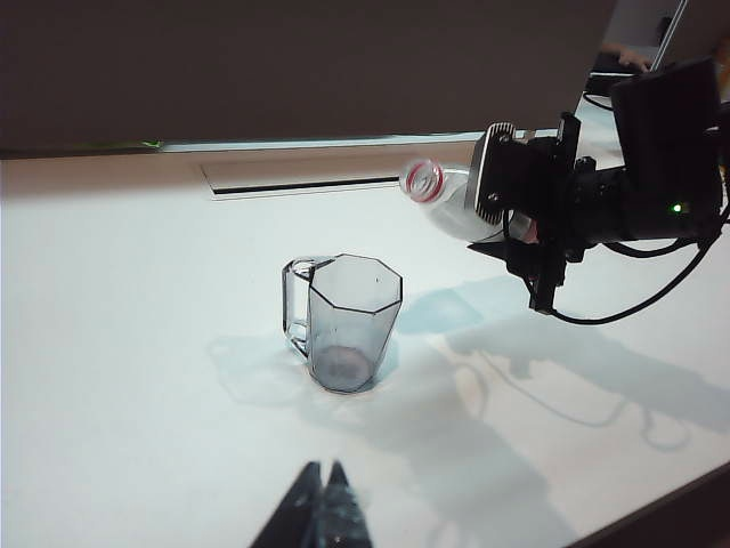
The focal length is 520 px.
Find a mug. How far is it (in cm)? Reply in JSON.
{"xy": [340, 331], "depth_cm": 42.4}
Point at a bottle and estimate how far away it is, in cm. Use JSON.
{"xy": [435, 185], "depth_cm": 40.9}
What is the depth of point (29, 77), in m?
0.67
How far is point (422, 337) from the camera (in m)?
0.55
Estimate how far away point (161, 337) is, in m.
0.49
